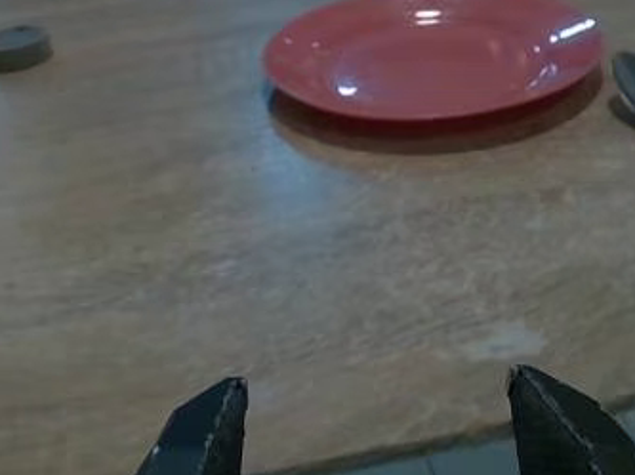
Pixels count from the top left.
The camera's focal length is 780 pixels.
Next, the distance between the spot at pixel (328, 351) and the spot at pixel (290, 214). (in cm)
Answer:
The actual distance between the spot at pixel (328, 351) and the spot at pixel (290, 214) is close to 10.2 centimetres.
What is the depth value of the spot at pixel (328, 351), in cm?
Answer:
The depth of the spot at pixel (328, 351) is 29.0 centimetres.
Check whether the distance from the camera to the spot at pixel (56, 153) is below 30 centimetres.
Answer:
no
